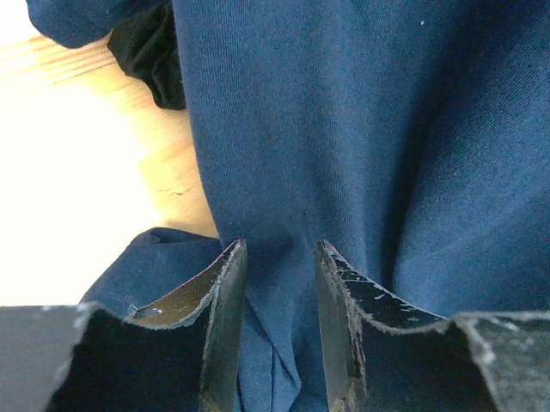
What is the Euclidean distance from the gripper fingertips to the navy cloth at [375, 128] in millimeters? 68
